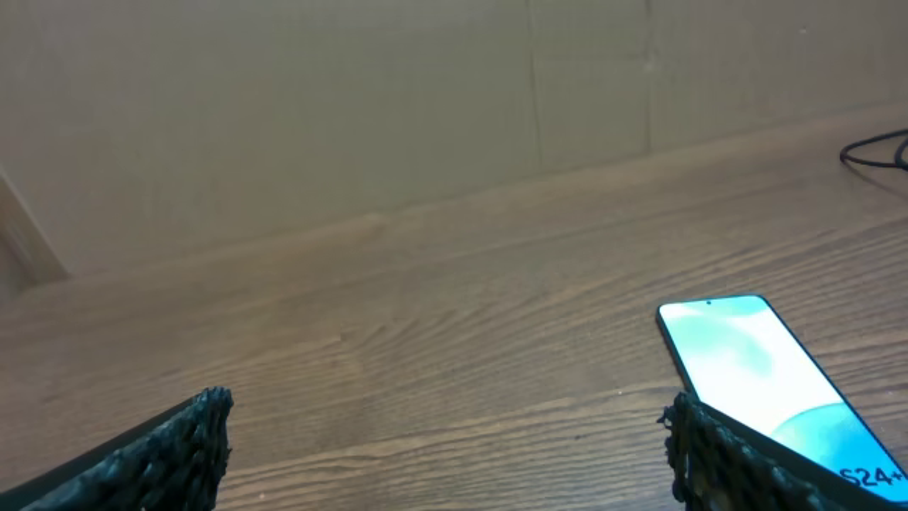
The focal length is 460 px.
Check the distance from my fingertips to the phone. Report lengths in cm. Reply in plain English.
Estimated at 26.0 cm.
